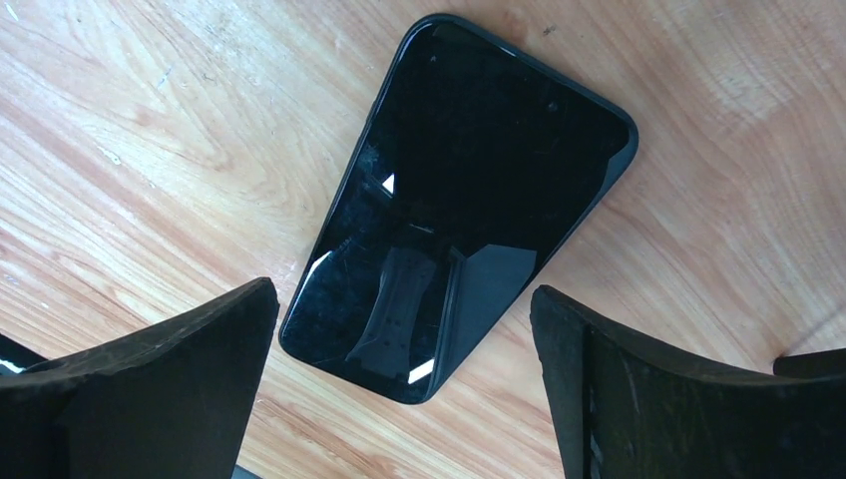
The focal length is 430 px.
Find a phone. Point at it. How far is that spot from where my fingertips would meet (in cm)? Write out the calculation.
Where the fingertips would meet: pixel (401, 289), depth ≈ 14.9 cm
Phone: pixel (495, 152), depth ≈ 12.5 cm
Ahead = object depth - fingertip depth = 12.5 - 14.9 = -2.4 cm
Right of the fingertips ≈ 2.8 cm
Down from the fingertips ≈ -4.3 cm
Straight-line distance = sqrt(ahead^2 + right^2 + down^2) = sqrt((-2.4)^2 + 2.8^2 + (-4.3)^2) = 5.7 cm
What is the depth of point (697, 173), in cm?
12.9
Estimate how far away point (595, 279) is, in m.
0.15
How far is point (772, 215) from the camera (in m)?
0.13
